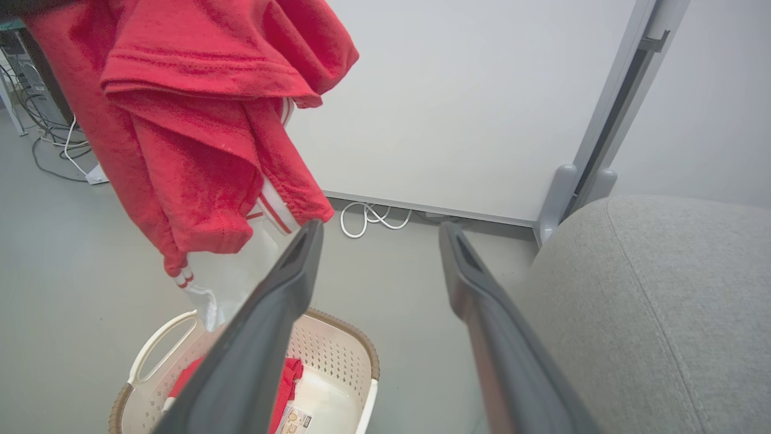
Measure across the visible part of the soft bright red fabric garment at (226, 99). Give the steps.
Actual size: about 16.5 cm
Edges: (93, 149), (356, 52)
Size in pixels = sqrt((356 - 93)^2 + (149 - 52)^2) = 280 px
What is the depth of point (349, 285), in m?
0.672
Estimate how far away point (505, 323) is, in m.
0.066
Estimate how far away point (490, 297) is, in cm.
7.2
